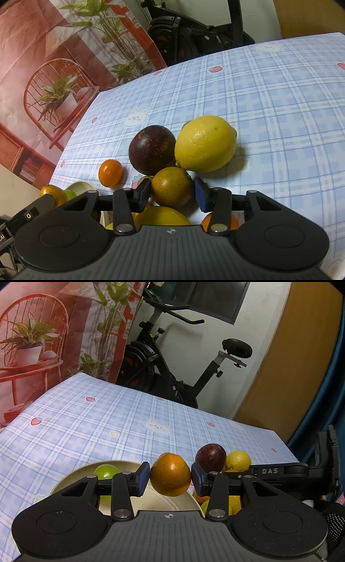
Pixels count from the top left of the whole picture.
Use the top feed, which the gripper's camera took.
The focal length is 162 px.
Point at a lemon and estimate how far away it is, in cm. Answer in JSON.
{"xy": [204, 143], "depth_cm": 14.0}
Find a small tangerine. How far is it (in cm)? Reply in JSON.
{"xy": [110, 172], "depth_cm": 21.7}
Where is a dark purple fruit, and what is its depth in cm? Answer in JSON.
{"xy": [151, 148], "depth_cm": 17.0}
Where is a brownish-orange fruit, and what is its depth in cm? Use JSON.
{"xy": [171, 186], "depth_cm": 12.7}
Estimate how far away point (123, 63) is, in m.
0.898
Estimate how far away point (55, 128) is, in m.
0.725
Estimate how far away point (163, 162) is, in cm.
17.4
